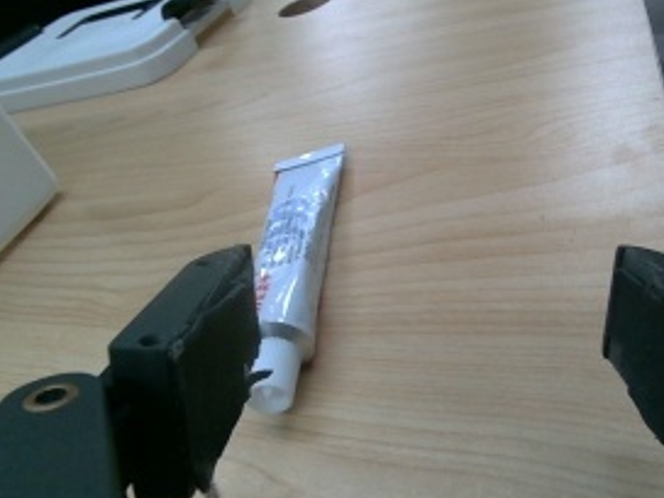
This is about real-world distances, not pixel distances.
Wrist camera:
- pixel <550, 79> to pixel <372, 67> straight line: 4.4 inches
- camera-to-pixel <372, 67> distance: 12.3 inches
- pixel <508, 269> depth from viewpoint: 6.3 inches
- farther from viewpoint pixel <89, 191> vs pixel <133, 401>: Pixel <89, 191>
- depth reading for pixel <79, 196>: 12.2 inches
